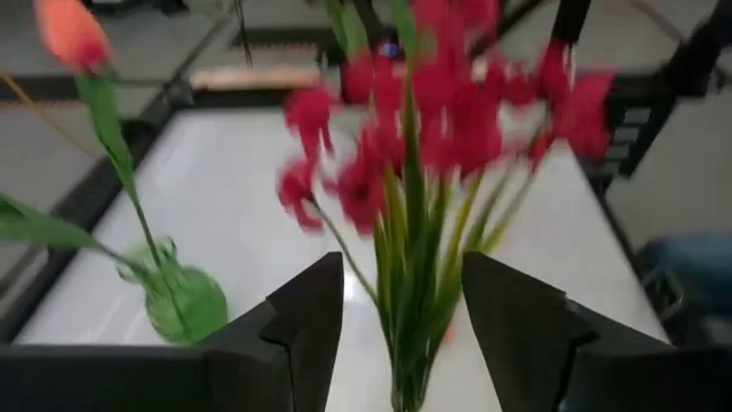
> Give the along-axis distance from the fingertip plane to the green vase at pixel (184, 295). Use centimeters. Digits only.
21.0
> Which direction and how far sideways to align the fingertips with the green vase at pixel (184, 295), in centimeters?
left: 19.0
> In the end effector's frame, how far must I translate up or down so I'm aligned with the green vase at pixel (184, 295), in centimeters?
down: 14.5
